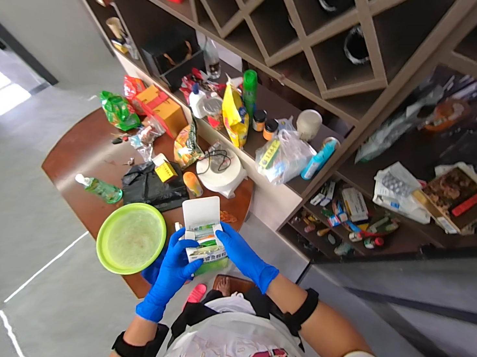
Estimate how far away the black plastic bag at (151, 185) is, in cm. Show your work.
Edges: (122, 187), (186, 187)
Physical size ≈ 38.0 cm
Size in the image = 186 - 122 = 64 px
Focal length ≈ 200 px
Distance = focal length * physical size / size in the image = 200 * 38.0 / 64 = 118.8 cm
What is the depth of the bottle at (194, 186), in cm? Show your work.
Edges: (186, 171), (199, 196)
Physical size ≈ 15.3 cm
Size in the image = sqrt((199 - 186)^2 + (196 - 171)^2) = 28 px
Distance = focal length * physical size / size in the image = 200 * 15.3 / 28 = 109.3 cm
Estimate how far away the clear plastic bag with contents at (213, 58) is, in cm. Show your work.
Edges: (207, 37), (215, 79)
Physical size ≈ 23.8 cm
Size in the image = sqrt((215 - 207)^2 + (79 - 37)^2) = 43 px
Distance = focal length * physical size / size in the image = 200 * 23.8 / 43 = 110.7 cm
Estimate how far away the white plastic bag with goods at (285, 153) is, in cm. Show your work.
Edges: (264, 176), (303, 141)
Physical size ≈ 23.7 cm
Size in the image = sqrt((303 - 264)^2 + (176 - 141)^2) = 52 px
Distance = focal length * physical size / size in the image = 200 * 23.7 / 52 = 91.2 cm
